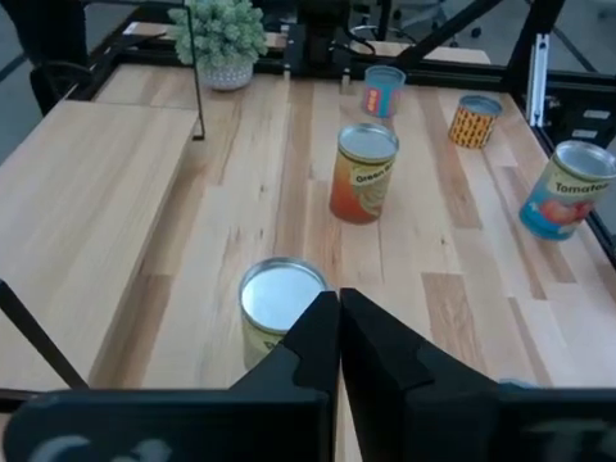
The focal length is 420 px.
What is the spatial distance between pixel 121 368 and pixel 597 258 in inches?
20.83

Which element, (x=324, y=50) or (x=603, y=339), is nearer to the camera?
(x=603, y=339)

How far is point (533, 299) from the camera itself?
443mm

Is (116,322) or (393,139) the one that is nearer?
(116,322)

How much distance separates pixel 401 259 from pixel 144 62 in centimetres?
59.1

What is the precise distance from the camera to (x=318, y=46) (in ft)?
2.369

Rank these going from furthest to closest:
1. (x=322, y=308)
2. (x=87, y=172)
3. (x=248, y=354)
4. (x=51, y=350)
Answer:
1. (x=87, y=172)
2. (x=248, y=354)
3. (x=51, y=350)
4. (x=322, y=308)

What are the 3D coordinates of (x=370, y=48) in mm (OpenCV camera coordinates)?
(115, -340, 777)

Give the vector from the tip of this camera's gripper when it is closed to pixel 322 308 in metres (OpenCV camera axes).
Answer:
(-0.004, -0.003, -0.018)

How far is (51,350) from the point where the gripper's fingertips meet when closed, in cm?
22.9

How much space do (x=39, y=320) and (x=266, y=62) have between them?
0.576 meters

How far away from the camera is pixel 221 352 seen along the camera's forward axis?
1.231 feet

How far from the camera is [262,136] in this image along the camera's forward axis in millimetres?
617

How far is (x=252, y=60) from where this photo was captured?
66.4cm

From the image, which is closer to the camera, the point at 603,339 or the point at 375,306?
the point at 375,306

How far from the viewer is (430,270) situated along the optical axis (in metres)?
0.462

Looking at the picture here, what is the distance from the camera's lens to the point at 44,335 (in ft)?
0.795

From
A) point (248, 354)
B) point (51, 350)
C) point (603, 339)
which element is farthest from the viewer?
point (603, 339)

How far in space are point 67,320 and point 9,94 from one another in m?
2.512

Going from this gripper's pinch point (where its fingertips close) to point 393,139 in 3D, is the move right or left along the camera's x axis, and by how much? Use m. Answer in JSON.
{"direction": "right", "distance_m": 0.087}

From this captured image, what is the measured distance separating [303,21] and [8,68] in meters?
2.504

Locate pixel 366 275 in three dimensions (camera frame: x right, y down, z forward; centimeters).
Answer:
(6.3, 4.8, 45.1)

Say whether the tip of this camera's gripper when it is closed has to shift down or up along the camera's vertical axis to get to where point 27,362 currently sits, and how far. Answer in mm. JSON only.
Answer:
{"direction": "down", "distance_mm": 80}

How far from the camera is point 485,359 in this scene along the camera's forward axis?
0.391 m

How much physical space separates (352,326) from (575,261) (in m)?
0.502

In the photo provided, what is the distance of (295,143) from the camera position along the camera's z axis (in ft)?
2.010

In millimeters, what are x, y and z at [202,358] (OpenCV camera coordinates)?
(-95, 115, 370)
